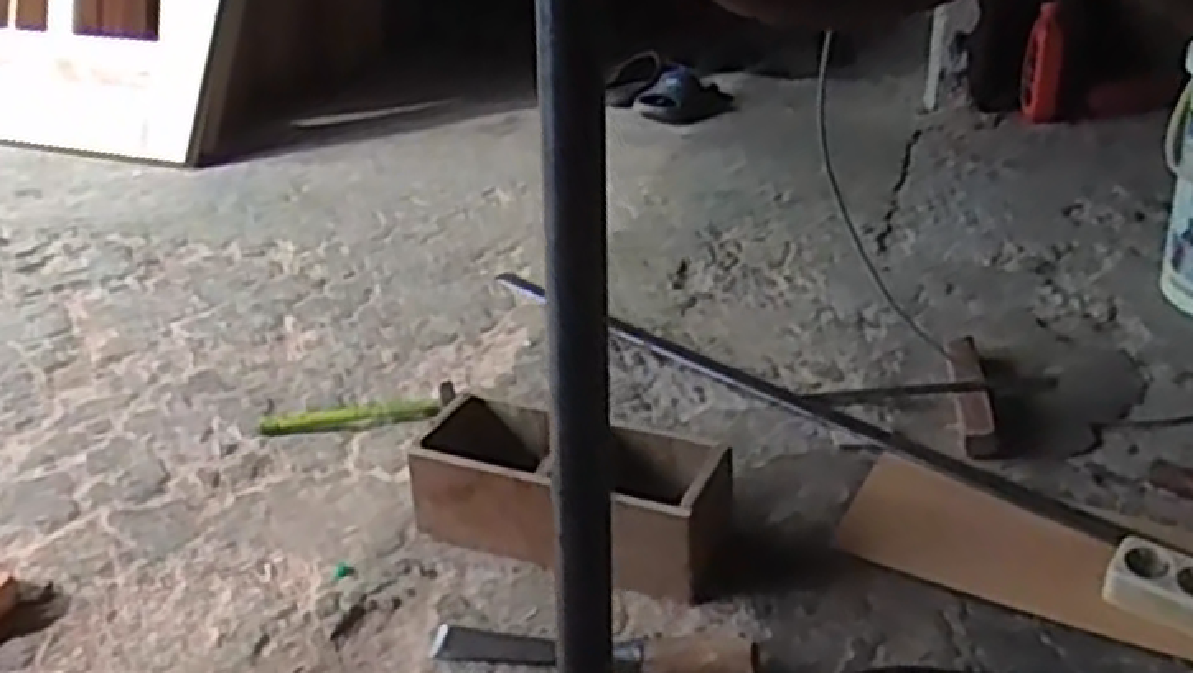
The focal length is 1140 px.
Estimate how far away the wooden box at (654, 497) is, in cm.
114.2
